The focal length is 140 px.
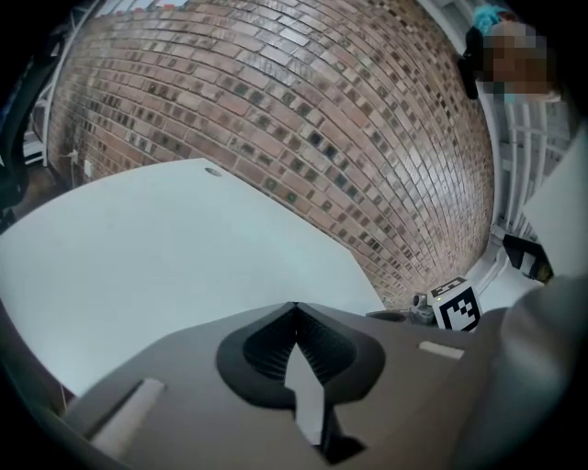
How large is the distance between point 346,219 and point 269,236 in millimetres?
461

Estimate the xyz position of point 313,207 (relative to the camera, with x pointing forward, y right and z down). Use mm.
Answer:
(598, 94, -117)

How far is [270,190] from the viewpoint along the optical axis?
54.5 centimetres

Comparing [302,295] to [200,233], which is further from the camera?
[302,295]

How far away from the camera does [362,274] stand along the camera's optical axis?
0.545 meters

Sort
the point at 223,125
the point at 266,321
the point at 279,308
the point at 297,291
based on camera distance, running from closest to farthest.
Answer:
the point at 266,321
the point at 279,308
the point at 297,291
the point at 223,125

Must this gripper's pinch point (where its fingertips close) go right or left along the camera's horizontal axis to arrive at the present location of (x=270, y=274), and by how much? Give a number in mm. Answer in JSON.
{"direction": "left", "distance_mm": 44}

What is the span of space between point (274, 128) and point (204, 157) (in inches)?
11.41

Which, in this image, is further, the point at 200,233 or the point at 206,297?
the point at 200,233

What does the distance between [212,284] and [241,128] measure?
1.714 ft

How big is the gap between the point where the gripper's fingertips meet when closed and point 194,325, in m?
0.105

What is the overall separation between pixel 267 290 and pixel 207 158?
544 mm

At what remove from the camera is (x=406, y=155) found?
0.493m

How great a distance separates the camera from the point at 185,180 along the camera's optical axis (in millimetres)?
261

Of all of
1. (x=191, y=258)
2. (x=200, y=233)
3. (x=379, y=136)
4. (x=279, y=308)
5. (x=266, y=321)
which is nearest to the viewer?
(x=266, y=321)

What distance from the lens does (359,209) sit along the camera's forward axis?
2.041ft

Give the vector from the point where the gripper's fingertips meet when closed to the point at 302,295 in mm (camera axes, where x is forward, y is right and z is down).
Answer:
(123, 10, 57)

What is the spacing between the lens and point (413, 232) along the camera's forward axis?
0.732m

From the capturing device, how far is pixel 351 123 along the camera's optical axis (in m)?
0.428

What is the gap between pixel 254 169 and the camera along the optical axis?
496 mm

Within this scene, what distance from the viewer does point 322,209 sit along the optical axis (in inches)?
23.94

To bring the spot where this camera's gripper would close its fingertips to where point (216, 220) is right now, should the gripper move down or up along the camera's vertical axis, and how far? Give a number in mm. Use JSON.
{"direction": "up", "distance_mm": 77}

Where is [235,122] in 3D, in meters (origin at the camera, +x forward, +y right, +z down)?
(0.398, -0.204, -0.401)

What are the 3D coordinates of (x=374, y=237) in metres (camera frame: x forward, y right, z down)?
(0.717, 0.465, 0.022)

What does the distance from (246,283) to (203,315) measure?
0.073m

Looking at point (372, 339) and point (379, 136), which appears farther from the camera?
point (379, 136)

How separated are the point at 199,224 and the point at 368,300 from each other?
497mm
